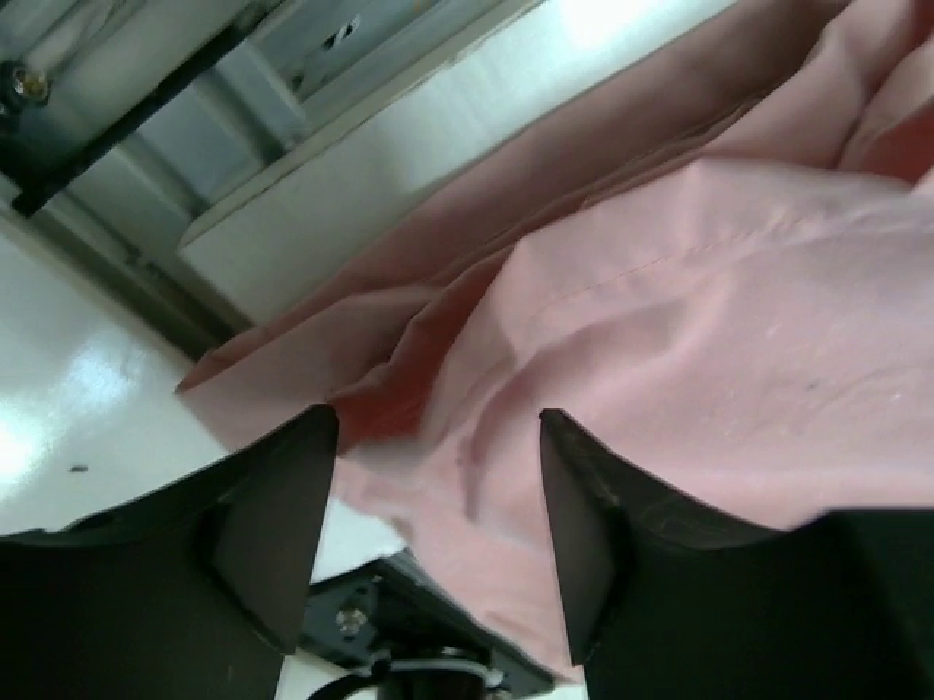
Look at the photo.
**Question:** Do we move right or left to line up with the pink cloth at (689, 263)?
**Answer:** right

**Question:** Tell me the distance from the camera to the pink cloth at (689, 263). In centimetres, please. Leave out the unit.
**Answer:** 13.1

